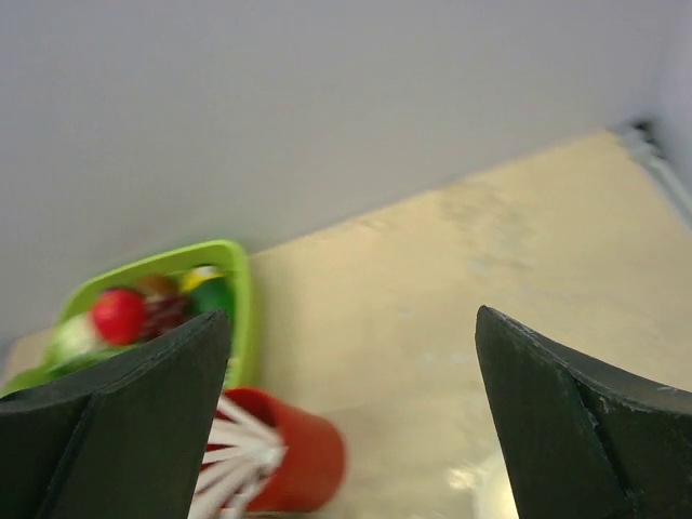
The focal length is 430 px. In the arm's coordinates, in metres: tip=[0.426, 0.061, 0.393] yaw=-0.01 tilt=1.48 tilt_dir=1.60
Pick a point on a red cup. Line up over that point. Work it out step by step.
Red cup: pixel (306, 480)
Where the gripper would land: (485, 471)
Gap right in the image ≈ -0.162 m
Gap up in the image ≈ -0.012 m
Image right, in the arm's axes = (cos(yaw), sin(yaw)) = (cos(-0.01), sin(-0.01)) = (1.000, -0.010)
Image up, in the arm's axes = (-sin(yaw), cos(yaw)) = (0.010, 1.000)
Move = gap right × image right + gap up × image up = -0.162 × (1.000, -0.010) + (-0.012) × (0.010, 1.000) = (-0.162, -0.010) m
Goal = tip + move = (0.426, 0.061) + (-0.162, -0.010) = (0.264, 0.051) m
Distance to move = √((-0.162)² + (-0.010)²) = 0.162 m
Lined up before the move (within 0.02 m)? 0.162 ≥ 0.02, so no
